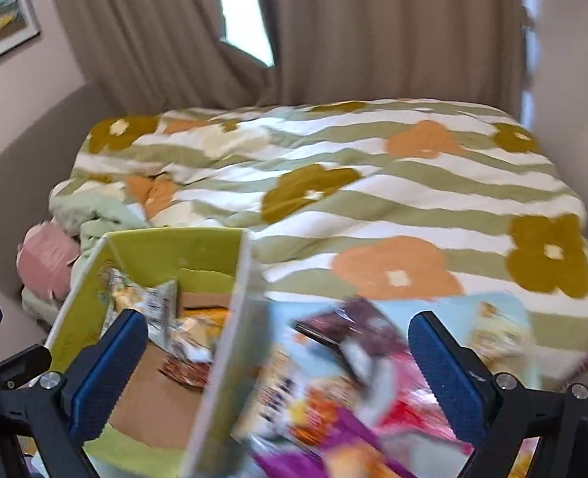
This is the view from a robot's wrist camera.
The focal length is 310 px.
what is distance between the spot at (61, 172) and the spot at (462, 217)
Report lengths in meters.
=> 1.509
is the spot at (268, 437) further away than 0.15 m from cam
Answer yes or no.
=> yes
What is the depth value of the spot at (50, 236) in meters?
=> 0.863
